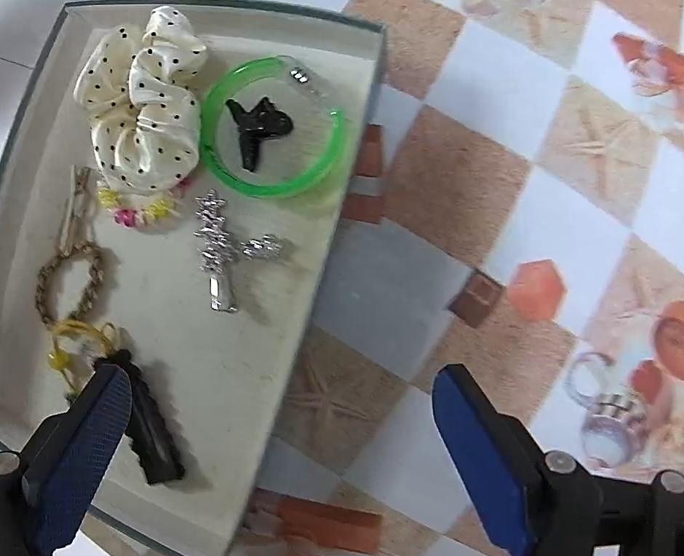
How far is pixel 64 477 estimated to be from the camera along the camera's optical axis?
0.070m

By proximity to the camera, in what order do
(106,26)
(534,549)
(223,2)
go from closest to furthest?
(534,549) < (223,2) < (106,26)

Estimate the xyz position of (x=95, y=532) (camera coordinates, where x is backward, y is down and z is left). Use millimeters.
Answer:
(-239, 180, 162)

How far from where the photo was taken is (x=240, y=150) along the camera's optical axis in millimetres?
217

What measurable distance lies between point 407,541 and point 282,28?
11.57 inches

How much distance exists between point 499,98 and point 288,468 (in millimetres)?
232

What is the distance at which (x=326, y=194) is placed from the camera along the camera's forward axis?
0.746 ft

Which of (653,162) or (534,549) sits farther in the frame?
(653,162)

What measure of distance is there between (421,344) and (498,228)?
7.1 centimetres

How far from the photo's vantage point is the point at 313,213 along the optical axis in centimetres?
22.8

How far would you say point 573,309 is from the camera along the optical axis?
0.215 metres

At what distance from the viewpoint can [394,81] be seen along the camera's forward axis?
0.228m

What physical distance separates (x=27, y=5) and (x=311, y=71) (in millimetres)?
1367

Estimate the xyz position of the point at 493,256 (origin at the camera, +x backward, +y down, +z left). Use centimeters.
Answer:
(-22.1, -1.0, -7.8)

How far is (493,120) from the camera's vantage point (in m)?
0.221

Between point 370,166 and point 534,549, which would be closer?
point 534,549

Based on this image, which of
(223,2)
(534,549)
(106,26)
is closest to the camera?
(534,549)

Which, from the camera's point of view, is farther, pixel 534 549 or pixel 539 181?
pixel 539 181

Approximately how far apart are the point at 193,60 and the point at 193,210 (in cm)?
8.2

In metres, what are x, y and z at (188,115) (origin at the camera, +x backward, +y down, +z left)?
(-0.203, -0.081, 0.075)

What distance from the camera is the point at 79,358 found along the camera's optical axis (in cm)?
23.7

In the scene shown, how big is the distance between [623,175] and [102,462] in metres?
0.267

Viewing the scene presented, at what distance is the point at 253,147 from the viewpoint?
8.63 inches
